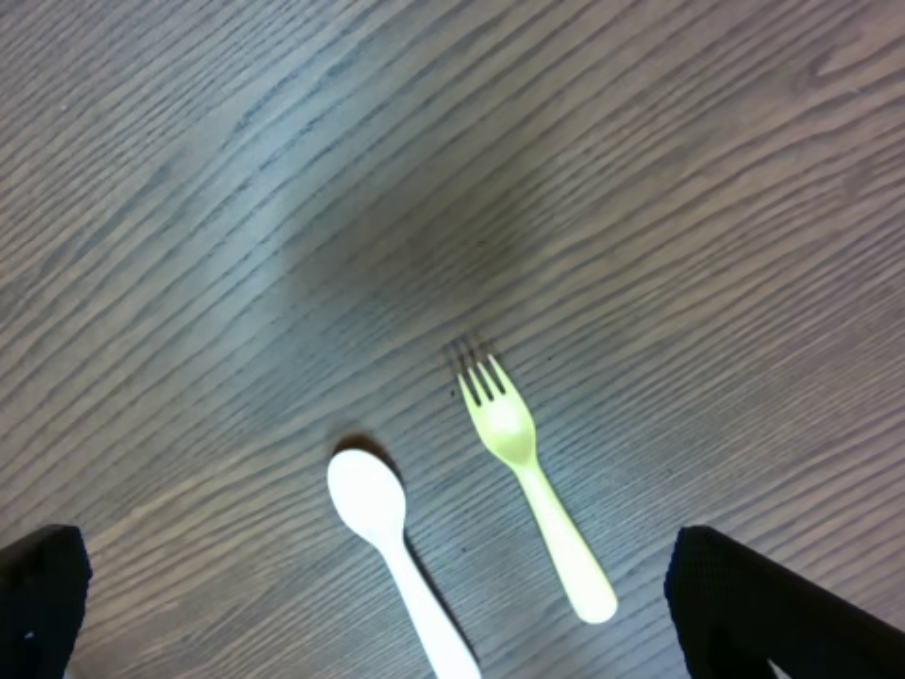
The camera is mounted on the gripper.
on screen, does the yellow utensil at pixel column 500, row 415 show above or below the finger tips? above
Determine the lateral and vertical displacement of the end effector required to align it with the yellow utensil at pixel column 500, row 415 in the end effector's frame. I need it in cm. right: 6.0, down: 7.9
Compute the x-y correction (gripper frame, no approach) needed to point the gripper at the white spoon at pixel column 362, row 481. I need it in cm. left: 0.4, down: 11.2
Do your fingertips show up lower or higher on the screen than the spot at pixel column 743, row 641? higher
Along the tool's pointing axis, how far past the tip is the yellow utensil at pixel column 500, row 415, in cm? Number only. 17.0
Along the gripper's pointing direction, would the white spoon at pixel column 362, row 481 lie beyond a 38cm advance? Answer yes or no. no
